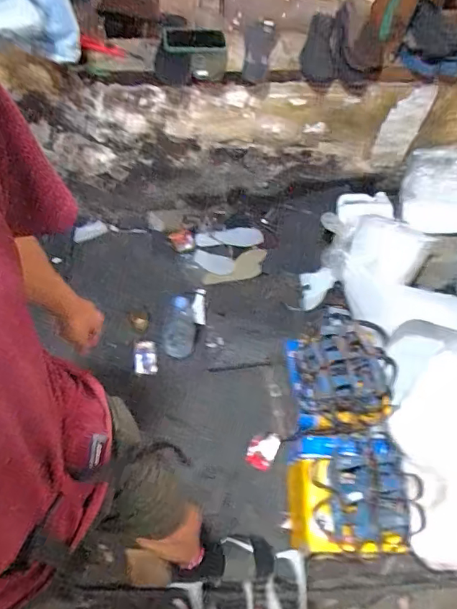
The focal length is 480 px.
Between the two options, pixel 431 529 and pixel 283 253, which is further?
pixel 283 253

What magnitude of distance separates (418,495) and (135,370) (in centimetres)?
84.9

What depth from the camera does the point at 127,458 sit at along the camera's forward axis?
61.3 centimetres

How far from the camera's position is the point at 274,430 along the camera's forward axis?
141.7cm

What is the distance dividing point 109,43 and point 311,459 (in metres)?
1.177

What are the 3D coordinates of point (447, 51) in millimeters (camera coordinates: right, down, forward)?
(588, -680, 1225)

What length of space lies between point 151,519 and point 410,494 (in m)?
0.616

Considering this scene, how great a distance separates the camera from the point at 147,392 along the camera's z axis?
1.456m

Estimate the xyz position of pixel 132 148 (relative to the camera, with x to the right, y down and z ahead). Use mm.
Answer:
(-294, -478, 1444)

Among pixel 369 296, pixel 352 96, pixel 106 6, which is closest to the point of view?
pixel 352 96

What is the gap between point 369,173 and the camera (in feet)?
5.318

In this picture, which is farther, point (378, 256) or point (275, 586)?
point (378, 256)

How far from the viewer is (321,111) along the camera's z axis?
1.375 meters

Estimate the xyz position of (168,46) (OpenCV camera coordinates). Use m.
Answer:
(-0.157, -0.673, 1.219)

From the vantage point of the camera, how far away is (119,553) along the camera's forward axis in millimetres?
1269

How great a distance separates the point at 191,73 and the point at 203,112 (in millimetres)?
149

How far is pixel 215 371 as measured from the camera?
1.484 meters

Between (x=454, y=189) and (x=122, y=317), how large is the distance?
3.739 ft

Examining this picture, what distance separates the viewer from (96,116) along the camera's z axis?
1.335m

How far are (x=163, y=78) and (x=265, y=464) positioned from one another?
1.098m

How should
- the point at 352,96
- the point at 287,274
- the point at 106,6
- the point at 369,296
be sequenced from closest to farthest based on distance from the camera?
the point at 352,96
the point at 369,296
the point at 287,274
the point at 106,6

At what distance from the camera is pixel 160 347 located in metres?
1.503

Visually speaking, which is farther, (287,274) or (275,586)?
(287,274)
